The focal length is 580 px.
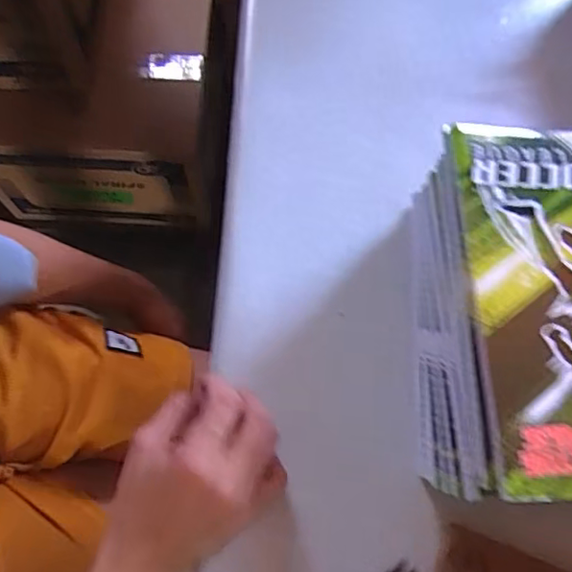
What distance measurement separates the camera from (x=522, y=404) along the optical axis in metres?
0.28

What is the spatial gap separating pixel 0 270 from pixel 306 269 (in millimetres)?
207

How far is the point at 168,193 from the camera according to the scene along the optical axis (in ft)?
3.45

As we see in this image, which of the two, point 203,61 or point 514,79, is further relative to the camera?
point 203,61

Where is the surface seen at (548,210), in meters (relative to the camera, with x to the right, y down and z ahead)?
(0.145, -0.042, 0.327)

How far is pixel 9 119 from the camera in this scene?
92.2 centimetres

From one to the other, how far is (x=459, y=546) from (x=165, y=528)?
0.573 feet

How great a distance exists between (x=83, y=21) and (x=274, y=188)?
672 mm

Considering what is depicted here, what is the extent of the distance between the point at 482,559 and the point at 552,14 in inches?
17.80

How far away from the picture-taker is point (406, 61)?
0.51m

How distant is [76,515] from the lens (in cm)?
49.4

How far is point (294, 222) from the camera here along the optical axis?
44.2cm

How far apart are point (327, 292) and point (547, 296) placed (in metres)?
0.16

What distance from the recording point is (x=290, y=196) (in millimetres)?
450

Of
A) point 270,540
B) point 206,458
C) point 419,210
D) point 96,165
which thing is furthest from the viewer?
point 96,165

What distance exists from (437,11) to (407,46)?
49 mm

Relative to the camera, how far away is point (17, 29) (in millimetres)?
822

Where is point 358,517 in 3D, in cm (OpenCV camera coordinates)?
(4.7, 14.9, 37.7)

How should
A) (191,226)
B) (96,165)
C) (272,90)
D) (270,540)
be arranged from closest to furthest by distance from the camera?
(270,540) → (272,90) → (96,165) → (191,226)

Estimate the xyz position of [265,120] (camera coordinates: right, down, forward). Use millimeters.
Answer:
(-17, -136, 478)

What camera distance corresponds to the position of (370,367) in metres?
0.41

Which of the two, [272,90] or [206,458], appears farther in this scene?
[272,90]
